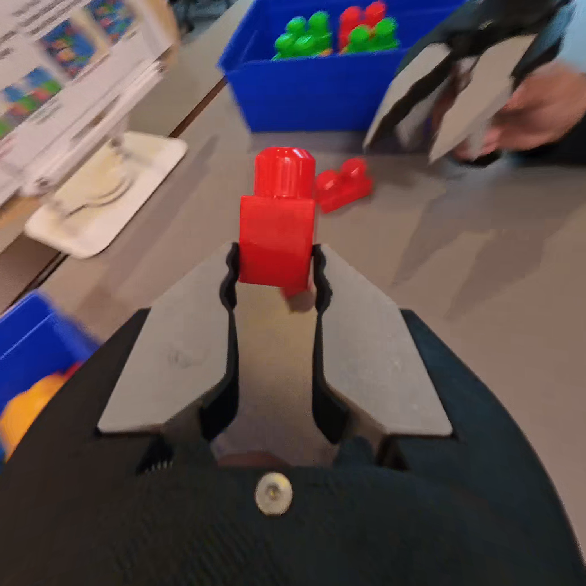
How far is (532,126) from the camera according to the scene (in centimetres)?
26.3

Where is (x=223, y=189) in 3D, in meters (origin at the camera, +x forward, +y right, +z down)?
(0.412, -0.094, -0.141)

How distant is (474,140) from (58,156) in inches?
14.30

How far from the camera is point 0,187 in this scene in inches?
10.35

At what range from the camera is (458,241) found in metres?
0.322

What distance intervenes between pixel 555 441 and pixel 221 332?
0.893 ft

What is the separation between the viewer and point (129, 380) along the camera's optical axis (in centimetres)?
7.2

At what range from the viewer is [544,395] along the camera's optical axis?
0.253 meters

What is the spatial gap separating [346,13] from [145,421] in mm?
550

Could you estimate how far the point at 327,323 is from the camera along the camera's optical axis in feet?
0.295

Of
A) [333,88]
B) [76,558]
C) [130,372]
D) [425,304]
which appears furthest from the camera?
[333,88]

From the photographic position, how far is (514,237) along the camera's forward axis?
12.39 inches

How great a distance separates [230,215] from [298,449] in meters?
0.270

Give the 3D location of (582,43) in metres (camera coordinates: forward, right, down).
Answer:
(0.424, 0.388, -0.337)

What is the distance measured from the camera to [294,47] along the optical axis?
0.412 meters

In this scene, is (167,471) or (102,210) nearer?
(167,471)

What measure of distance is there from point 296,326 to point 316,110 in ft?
0.947

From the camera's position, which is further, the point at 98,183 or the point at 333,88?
the point at 98,183

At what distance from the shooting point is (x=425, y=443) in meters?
0.064

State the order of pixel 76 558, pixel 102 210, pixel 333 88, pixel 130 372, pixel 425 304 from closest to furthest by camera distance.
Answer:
pixel 76 558 → pixel 130 372 → pixel 425 304 → pixel 333 88 → pixel 102 210

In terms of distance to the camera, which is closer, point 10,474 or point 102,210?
point 10,474

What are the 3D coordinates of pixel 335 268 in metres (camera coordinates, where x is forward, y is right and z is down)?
(0.113, 0.015, -0.009)

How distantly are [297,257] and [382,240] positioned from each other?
230 millimetres
